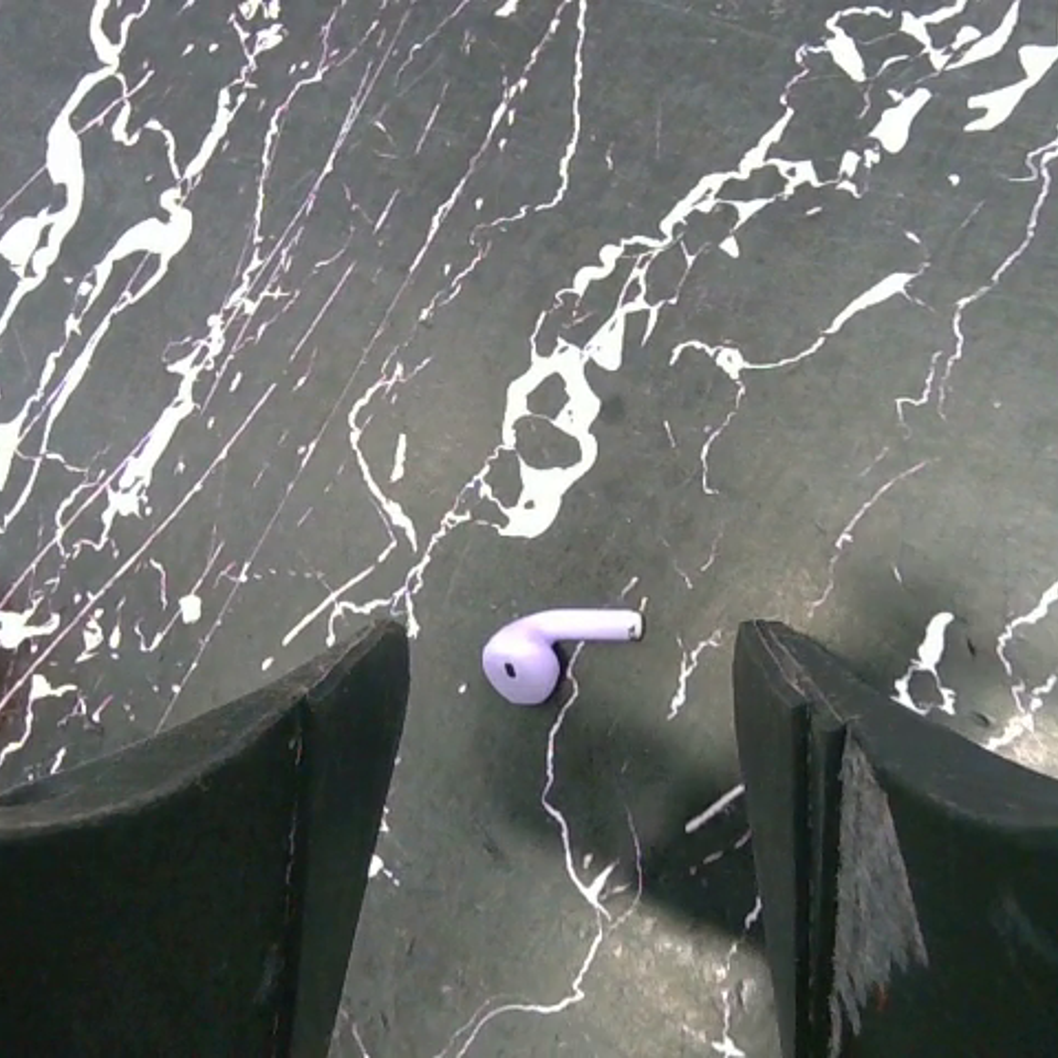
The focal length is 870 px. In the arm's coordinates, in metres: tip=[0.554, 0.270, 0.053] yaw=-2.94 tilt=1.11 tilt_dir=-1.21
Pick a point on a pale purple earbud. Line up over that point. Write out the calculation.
Pale purple earbud: pixel (519, 655)
Going straight down, the gripper lands at: (618, 647)
Error right in the image ≈ -0.019 m
Error up in the image ≈ -0.001 m
Image right, in the arm's axes = (cos(yaw), sin(yaw)) = (cos(-2.94), sin(-2.94)) = (-0.980, -0.200)
Image up, in the arm's axes = (-sin(yaw), cos(yaw)) = (0.200, -0.980)
Move = error right × image right + error up × image up = -0.019 × (-0.980, -0.200) + (-0.001) × (0.200, -0.980) = (0.018, 0.005) m
Goal = tip + move = (0.554, 0.270) + (0.018, 0.005) = (0.572, 0.275) m
Length of the move = √(0.018² + 0.005²) = 0.019 m
Lined up already (within 0.02 m)? 0.019 < 0.02, so yes
